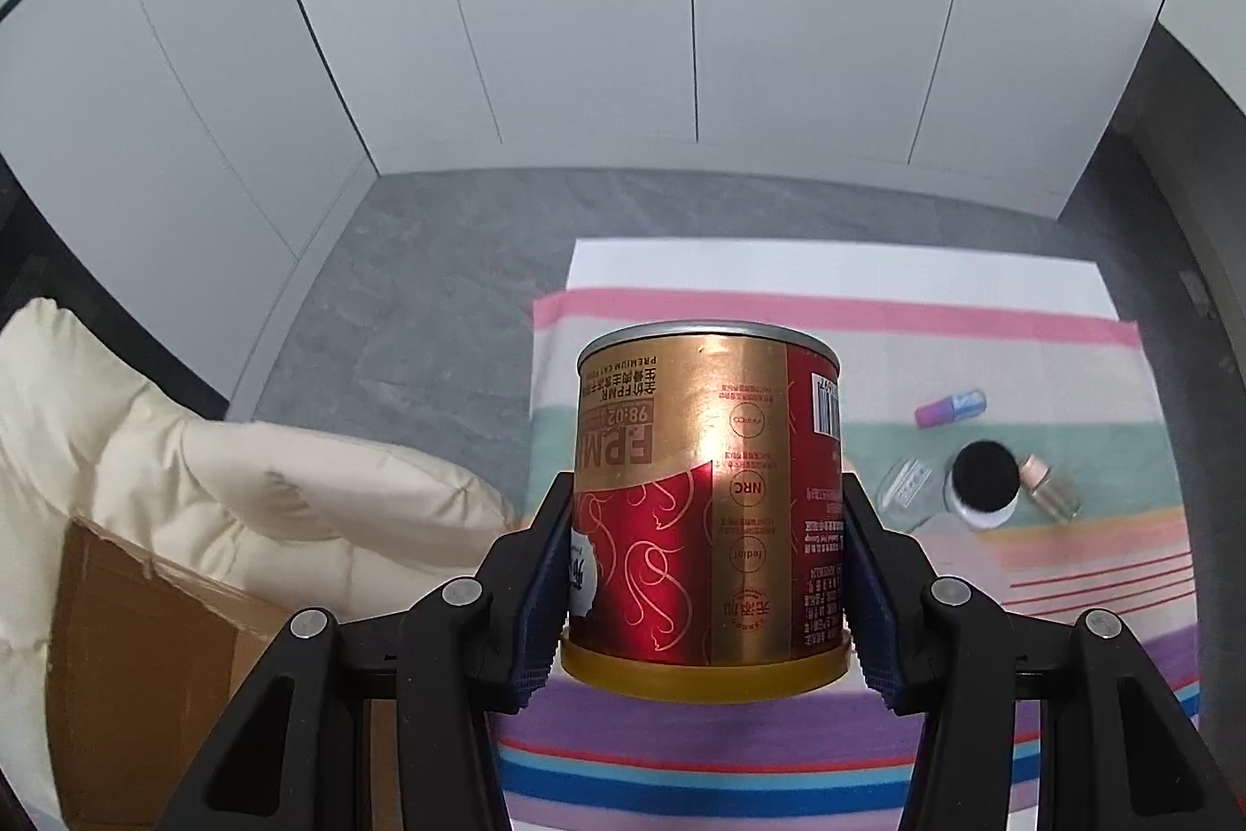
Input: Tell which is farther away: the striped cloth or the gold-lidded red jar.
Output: The striped cloth is further.
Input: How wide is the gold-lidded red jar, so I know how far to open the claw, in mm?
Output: Just about 48 mm.
